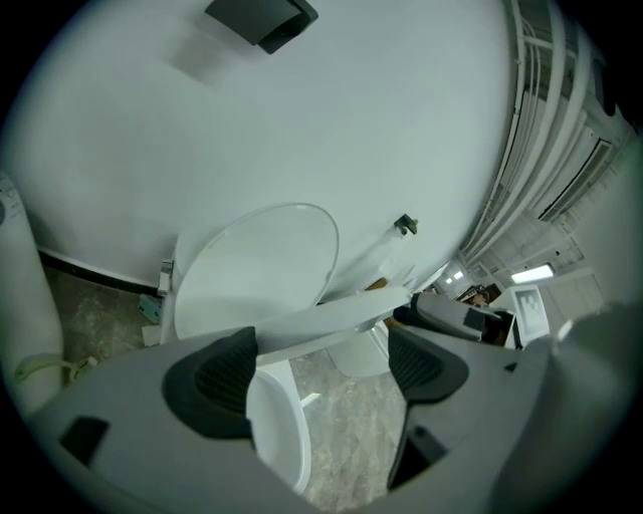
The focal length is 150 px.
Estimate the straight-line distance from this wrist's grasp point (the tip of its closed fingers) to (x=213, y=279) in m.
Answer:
0.217

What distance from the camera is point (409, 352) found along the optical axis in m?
0.078

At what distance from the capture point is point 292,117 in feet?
1.013

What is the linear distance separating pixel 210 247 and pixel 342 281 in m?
1.121

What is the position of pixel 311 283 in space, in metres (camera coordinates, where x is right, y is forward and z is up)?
(-0.022, 0.390, -0.070)

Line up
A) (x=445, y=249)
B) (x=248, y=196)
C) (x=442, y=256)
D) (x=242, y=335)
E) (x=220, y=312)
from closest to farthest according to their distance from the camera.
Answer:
(x=242, y=335) → (x=220, y=312) → (x=248, y=196) → (x=445, y=249) → (x=442, y=256)

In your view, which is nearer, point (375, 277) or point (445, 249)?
point (375, 277)

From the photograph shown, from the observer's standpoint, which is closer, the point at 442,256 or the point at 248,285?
the point at 248,285

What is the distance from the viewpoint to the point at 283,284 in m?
0.333

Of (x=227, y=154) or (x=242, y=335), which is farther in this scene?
(x=227, y=154)

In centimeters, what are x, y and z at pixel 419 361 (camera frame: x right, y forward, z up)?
(5.7, 6.9, -6.1)

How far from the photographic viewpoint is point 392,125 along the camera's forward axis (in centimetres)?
40.6

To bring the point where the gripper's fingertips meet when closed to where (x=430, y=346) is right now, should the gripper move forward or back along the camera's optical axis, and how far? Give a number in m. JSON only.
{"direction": "back", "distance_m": 0.042}

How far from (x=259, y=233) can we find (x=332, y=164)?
0.377m

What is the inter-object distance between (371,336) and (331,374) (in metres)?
0.442

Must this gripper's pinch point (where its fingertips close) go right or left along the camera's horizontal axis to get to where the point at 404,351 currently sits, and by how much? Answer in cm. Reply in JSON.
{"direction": "right", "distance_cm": 4.7}

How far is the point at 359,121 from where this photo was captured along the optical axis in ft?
1.213

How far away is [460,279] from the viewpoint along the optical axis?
381.6 centimetres

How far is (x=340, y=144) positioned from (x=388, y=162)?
24.1cm

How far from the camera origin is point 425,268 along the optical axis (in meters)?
2.612

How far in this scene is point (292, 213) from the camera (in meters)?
0.239

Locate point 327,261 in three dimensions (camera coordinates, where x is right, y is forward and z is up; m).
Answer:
(0.016, 0.370, -0.012)

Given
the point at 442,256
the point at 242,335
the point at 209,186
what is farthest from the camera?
the point at 442,256

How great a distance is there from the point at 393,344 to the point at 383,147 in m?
0.622

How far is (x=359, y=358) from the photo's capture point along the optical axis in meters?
0.990

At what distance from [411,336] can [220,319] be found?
0.353 metres

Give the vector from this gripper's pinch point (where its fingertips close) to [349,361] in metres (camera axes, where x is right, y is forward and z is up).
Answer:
(0.213, 0.921, -0.760)
